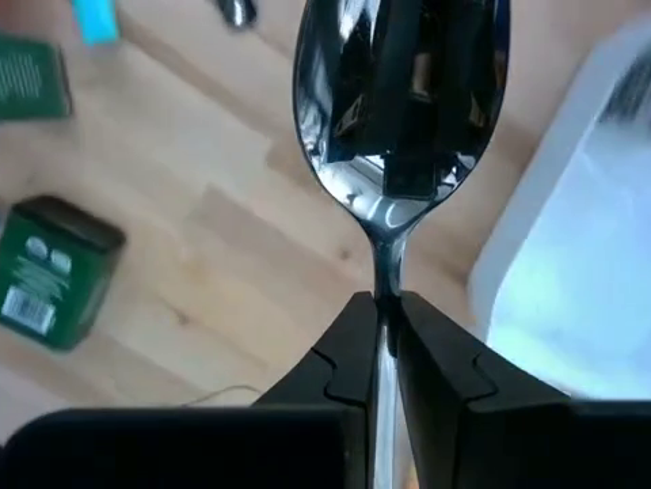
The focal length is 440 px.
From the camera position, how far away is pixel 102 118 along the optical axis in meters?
0.266

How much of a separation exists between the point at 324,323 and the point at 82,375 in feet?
0.599

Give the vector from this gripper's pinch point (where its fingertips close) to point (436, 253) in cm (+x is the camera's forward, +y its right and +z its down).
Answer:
(16.0, 5.1, -1.3)

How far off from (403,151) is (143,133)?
0.730 feet

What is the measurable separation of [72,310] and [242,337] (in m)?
0.103

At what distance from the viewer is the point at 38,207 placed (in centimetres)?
26.6

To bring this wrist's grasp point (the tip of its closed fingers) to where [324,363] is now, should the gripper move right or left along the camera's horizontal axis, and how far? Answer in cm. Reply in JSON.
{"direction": "left", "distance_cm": 1.7}

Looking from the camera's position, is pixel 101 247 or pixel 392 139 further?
pixel 101 247

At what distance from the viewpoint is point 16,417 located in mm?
346

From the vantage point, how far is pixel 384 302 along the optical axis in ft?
0.328

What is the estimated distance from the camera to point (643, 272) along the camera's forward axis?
0.255 m

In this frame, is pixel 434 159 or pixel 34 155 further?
pixel 34 155

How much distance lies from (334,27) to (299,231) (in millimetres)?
201

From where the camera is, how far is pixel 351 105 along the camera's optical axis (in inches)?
3.25

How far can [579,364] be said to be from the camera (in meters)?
0.258

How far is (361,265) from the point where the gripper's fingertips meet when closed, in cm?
16.9

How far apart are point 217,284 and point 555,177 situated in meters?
0.208

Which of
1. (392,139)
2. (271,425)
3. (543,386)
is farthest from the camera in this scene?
(392,139)

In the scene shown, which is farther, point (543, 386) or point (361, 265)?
point (361, 265)

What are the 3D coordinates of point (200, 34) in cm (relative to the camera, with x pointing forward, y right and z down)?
(24.5, -6.8, -11.5)

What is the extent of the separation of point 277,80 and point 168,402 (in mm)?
237

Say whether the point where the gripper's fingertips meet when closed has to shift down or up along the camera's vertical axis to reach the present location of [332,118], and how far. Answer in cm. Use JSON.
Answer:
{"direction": "up", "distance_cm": 4.2}

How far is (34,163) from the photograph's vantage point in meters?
0.280

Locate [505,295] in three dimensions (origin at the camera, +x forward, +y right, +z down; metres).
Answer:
(0.269, 0.112, 0.032)

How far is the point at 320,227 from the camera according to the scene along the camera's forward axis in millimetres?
272

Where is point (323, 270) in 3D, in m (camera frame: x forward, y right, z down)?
(0.281, -0.001, 0.017)

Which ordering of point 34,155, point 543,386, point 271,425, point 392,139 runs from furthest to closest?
point 34,155 > point 392,139 > point 543,386 > point 271,425
